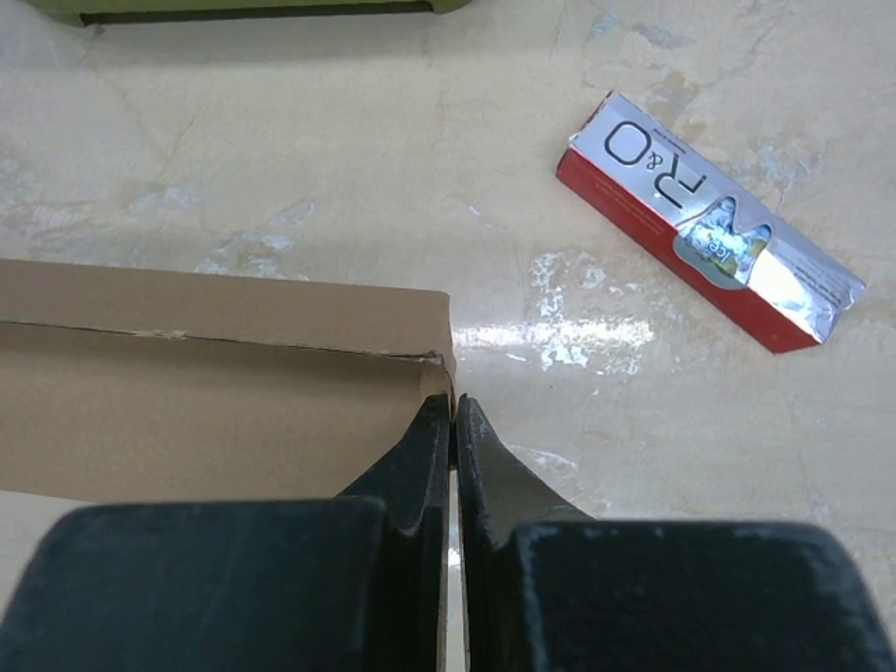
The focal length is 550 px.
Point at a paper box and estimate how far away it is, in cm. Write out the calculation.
Pixel: (766, 276)
Opposite edges: (580, 131), (832, 328)
Apparent span = √((832 − 580)² + (328 − 131)²) = 320 px
Real span ≈ 18.3 cm
Distance from the camera = focal length × real span ÷ apparent span = 550 × 18.3 ÷ 320 = 31.5 cm
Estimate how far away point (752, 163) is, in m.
0.364
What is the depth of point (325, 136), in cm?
36.1
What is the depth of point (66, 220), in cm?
35.3
